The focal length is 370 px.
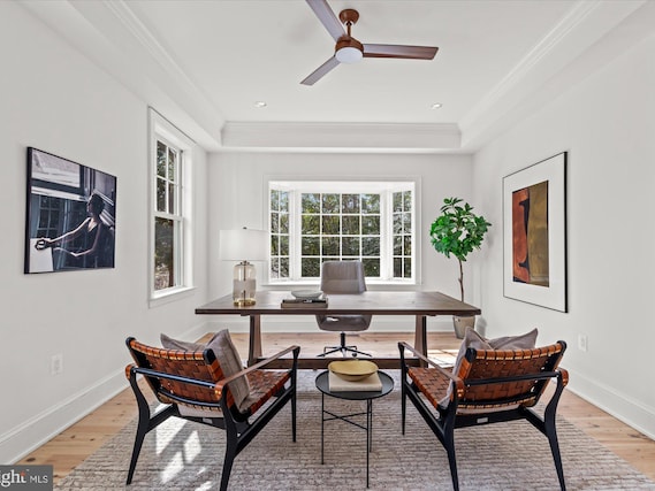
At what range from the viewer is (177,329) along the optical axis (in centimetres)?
403

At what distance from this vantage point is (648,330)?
2201 mm

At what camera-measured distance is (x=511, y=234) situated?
3.88 metres

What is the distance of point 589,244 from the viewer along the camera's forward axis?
273 cm

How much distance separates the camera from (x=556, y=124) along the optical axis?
10.2ft

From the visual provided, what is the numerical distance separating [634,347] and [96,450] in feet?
10.9

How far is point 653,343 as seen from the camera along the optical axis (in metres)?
2.17

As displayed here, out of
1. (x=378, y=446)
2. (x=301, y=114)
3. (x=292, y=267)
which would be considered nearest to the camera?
(x=378, y=446)

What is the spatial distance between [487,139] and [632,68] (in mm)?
1927

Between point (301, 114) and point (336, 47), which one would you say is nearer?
point (336, 47)

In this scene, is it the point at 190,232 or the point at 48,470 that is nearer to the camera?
the point at 48,470

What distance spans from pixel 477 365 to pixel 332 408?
4.58ft

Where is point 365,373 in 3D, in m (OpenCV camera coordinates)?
(0.19, 0.64, 1.86)

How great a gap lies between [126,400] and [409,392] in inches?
83.6

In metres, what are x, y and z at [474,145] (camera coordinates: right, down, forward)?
(1.81, -1.23, 4.47)

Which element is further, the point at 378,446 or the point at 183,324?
the point at 183,324

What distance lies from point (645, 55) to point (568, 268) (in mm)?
1569

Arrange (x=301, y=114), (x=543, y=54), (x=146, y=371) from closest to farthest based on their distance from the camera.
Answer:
(x=146, y=371) → (x=543, y=54) → (x=301, y=114)

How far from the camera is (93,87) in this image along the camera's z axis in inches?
105

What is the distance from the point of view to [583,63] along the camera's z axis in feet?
8.35

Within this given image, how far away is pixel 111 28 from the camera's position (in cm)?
232

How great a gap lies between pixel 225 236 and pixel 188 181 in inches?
74.8

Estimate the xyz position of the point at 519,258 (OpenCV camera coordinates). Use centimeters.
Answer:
(197, 13, 371)
